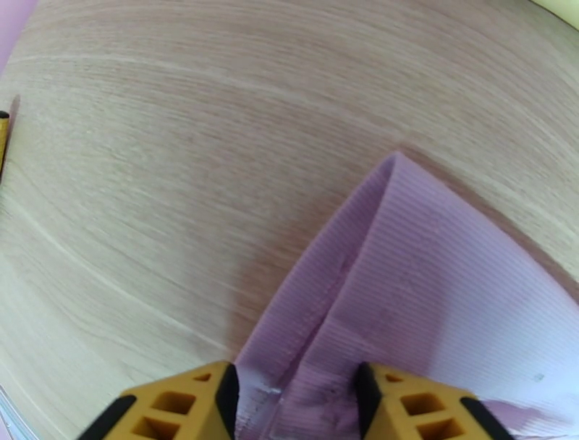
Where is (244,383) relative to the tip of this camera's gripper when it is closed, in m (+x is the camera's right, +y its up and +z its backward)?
(-0.020, -0.007, -0.005)

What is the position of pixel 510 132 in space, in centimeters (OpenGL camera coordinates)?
(7.5, 3.2, -8.0)

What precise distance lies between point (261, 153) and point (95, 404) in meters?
0.169

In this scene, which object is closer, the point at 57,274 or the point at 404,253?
the point at 404,253

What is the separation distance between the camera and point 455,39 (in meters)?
0.080

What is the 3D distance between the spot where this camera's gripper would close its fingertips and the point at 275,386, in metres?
0.012

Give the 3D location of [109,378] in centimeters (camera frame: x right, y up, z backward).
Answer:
(-9.5, -7.8, -11.7)

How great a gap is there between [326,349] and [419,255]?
1.57 inches

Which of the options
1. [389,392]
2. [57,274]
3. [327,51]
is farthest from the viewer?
[57,274]

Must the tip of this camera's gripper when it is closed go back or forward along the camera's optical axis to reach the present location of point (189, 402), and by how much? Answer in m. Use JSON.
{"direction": "back", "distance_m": 0.021}

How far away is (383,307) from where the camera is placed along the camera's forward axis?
85 mm

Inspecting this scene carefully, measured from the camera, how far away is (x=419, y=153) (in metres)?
0.087

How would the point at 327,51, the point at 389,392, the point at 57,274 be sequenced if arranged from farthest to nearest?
1. the point at 57,274
2. the point at 327,51
3. the point at 389,392

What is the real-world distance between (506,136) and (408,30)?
0.050m

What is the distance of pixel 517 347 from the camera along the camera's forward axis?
0.256 feet

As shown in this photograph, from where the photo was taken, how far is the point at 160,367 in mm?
109

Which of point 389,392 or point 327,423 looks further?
point 327,423

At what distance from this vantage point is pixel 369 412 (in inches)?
2.89

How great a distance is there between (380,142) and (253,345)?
0.076 metres

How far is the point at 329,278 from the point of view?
8.9 cm

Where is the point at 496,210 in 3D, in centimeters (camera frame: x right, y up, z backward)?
(6.7, 0.5, -8.4)

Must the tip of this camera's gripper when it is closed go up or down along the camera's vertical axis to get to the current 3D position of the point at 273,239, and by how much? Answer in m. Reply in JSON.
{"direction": "up", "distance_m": 0.044}

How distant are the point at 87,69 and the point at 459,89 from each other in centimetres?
16.4

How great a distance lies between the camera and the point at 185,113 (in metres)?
0.098

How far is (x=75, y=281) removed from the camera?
0.376ft

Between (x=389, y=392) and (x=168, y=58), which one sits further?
(x=168, y=58)

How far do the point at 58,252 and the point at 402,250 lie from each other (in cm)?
15.4
